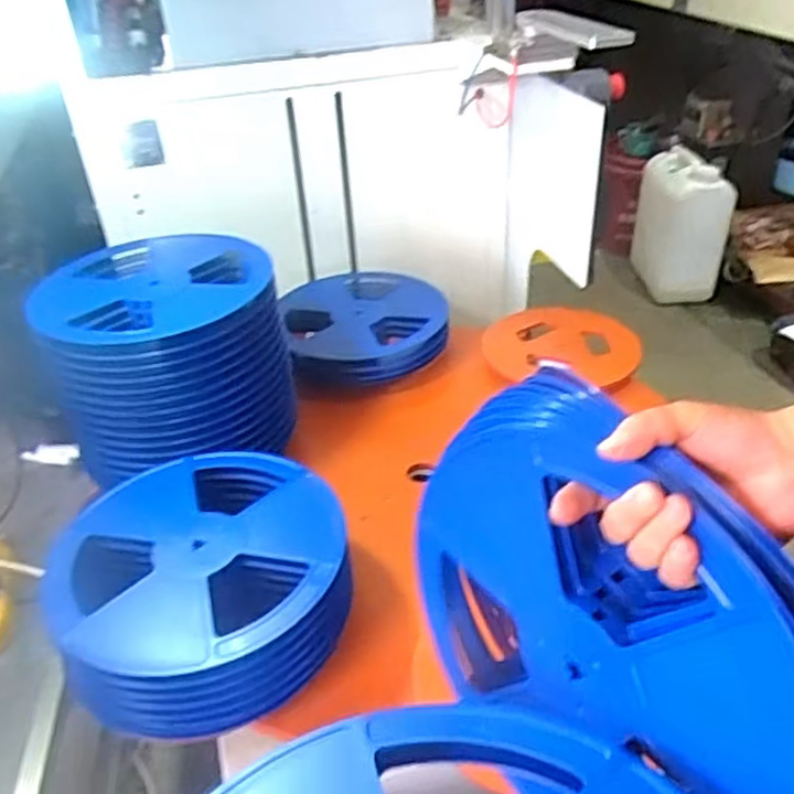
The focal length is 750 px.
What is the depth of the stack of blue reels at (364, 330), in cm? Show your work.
Endpoints: (282, 321), (449, 321)
True span ≈ 30.6 cm
Apparent span = 449 − 282 = 167 px
Distance from the camera = focal length × true span / apparent span = 750 × 30.6 / 167 = 137.4 cm
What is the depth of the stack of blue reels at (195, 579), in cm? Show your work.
Endpoints: (41, 596), (352, 596)
True span ≈ 35.6 cm
Apparent span = 352 − 41 = 311 px
Distance from the camera = focal length × true span / apparent span = 750 × 35.6 / 311 = 85.9 cm
